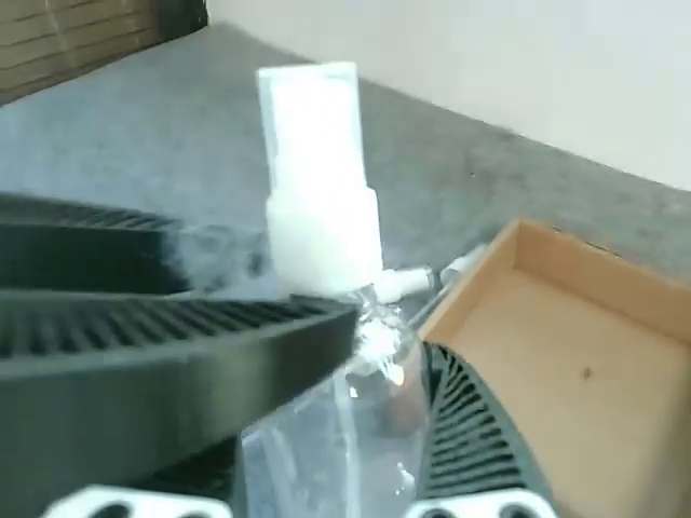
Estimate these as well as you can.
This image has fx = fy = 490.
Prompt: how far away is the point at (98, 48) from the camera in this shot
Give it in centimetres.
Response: 63.6 centimetres

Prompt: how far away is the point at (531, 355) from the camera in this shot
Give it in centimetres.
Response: 29.9 centimetres

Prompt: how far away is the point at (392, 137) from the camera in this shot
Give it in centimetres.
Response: 46.8 centimetres

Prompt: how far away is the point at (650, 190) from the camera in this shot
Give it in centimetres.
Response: 39.8 centimetres

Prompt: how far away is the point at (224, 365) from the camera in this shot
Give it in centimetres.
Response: 7.6 centimetres

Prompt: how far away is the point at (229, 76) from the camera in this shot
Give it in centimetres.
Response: 56.7 centimetres

